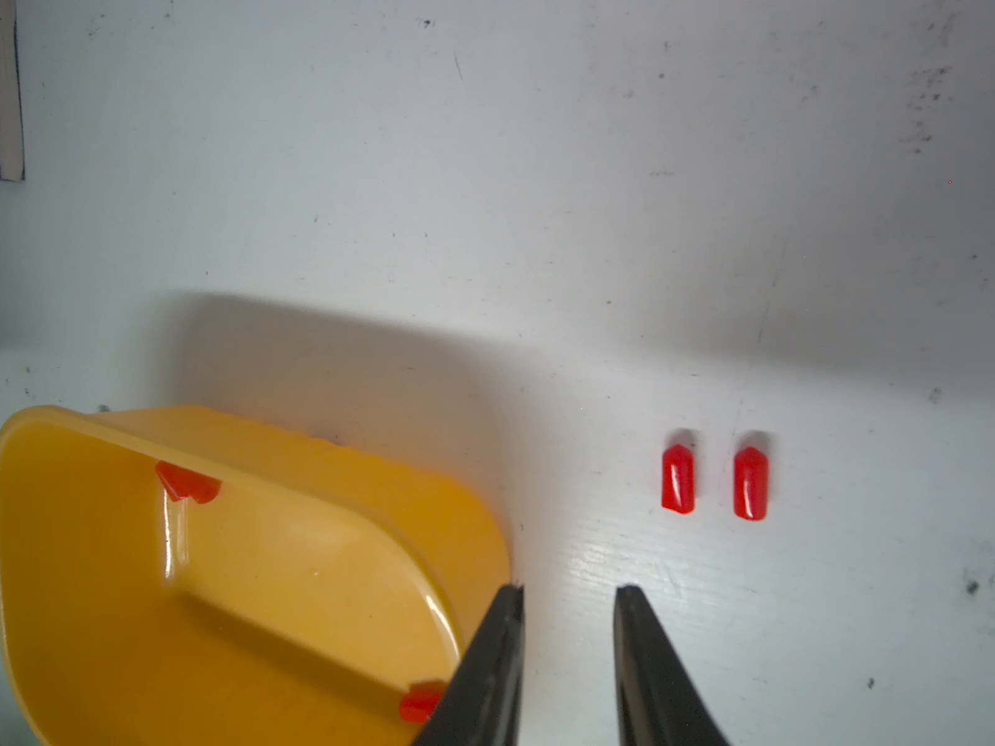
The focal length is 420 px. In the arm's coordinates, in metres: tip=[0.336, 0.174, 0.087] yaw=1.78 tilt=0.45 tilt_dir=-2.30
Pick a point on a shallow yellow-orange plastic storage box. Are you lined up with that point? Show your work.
Shallow yellow-orange plastic storage box: pixel (252, 617)
Spot straight below the gripper: (615, 482)
Error right in the picture ≈ -0.205 m
Error up in the picture ≈ -0.098 m
Picture right, in the arm's axes = (cos(yaw), sin(yaw)) = (cos(1.78), sin(1.78)) = (-0.208, 0.978)
Picture up, in the arm's axes = (-sin(yaw), cos(yaw)) = (-0.978, -0.208)
Move = error right * picture right + error up * picture up = -0.205 * (-0.208, 0.978) + (-0.098) * (-0.978, -0.208) = (0.138, -0.180) m
Target = tip + move = (0.336, 0.174) + (0.138, -0.180) = (0.474, -0.006) m
Distance to move = sqrt(0.138^2 + (-0.180)^2) = 0.227 m
Lined up (within 0.02 m)? 0.227 >= 0.02, so no
